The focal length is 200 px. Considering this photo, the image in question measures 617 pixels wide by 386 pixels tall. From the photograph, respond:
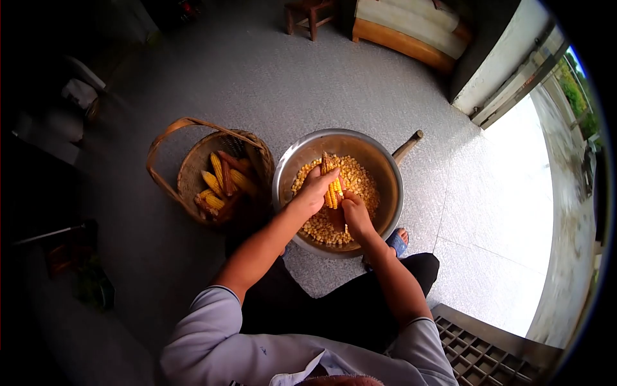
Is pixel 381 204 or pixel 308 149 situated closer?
pixel 381 204

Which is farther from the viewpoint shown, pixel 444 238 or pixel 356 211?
pixel 444 238

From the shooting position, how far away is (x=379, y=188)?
0.572 meters

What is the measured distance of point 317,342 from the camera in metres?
0.338

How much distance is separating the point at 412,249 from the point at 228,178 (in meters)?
0.915

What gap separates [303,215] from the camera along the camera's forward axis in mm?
422

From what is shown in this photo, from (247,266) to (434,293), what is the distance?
98.6 cm

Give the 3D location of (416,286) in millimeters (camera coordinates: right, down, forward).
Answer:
(235, 198, 346)

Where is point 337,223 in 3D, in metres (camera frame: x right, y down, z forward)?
(0.075, 0.069, 0.479)

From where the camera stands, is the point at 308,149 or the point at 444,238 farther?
the point at 444,238

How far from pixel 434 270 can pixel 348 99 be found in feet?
3.295

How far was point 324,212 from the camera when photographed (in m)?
0.549

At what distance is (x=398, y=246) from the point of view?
0.806 m

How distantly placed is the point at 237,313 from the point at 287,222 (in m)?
0.207

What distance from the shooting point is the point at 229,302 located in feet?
0.921

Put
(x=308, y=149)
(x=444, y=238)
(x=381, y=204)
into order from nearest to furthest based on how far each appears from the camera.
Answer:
(x=381, y=204) → (x=308, y=149) → (x=444, y=238)

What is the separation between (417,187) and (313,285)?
71.9 centimetres

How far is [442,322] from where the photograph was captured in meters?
0.632

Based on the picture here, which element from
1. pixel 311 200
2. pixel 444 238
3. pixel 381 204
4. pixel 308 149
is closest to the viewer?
pixel 311 200

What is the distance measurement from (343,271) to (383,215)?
0.440 meters

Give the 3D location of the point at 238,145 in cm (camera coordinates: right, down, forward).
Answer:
(-31.7, -23.0, 86.2)

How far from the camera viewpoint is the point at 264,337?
0.290 meters

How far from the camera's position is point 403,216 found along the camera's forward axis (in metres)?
0.897
